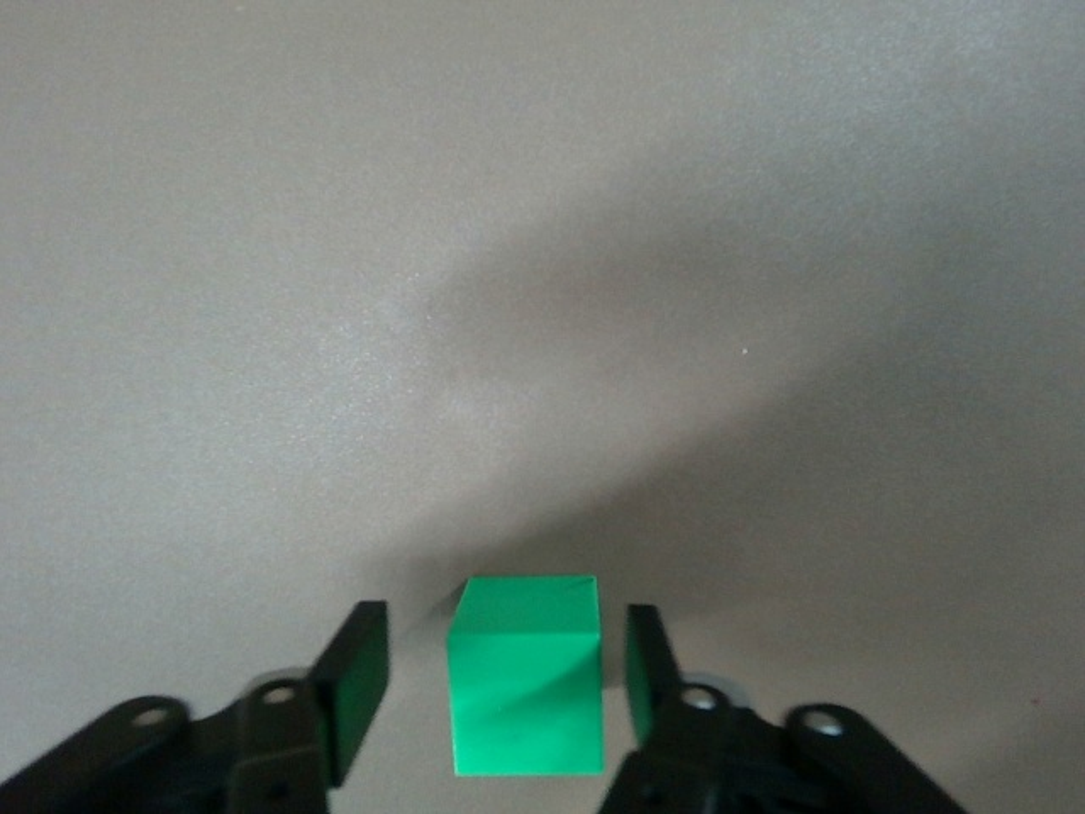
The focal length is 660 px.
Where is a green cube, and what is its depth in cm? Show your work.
Pixel: (528, 696)
Endpoints: (523, 578), (526, 776)
Apparent span = sqrt((526 - 523)^2 + (776 - 578)^2) = 198 px
Actual span: about 4.8 cm
Depth = focal length * actual span / apparent span = 660 * 4.8 / 198 = 16.0 cm
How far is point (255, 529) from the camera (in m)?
0.186
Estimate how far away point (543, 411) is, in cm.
17.8
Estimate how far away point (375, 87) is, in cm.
16.9
